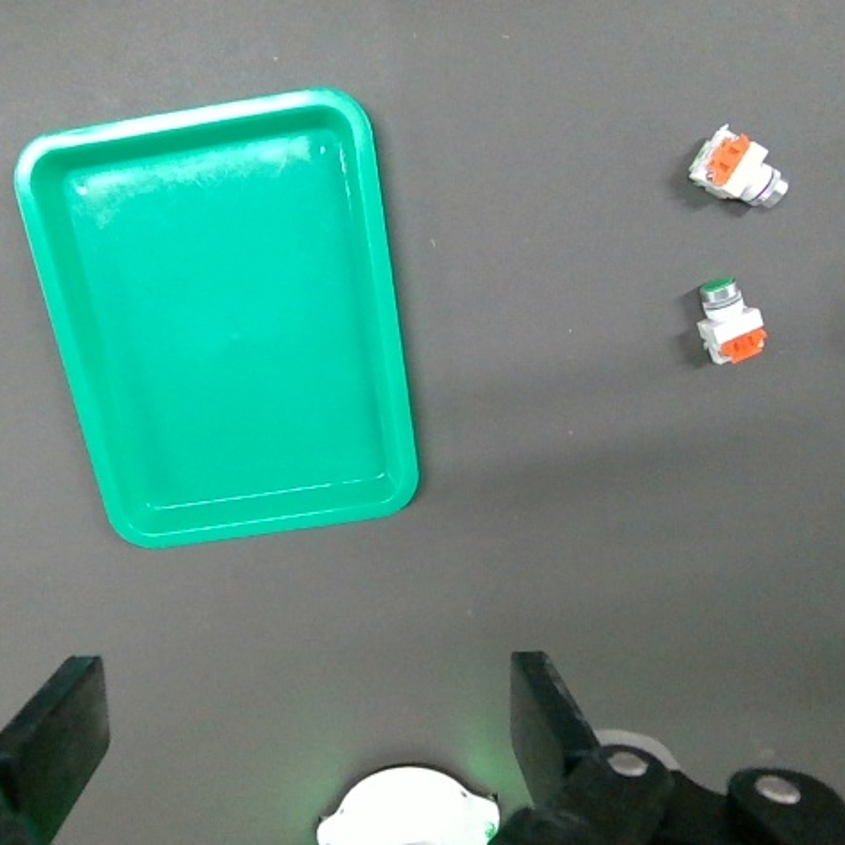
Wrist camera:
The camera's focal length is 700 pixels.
gripper move toward the green tray at pixel (x=212, y=249): 10.2 centimeters left, 17.5 centimeters up and 39.4 centimeters forward.
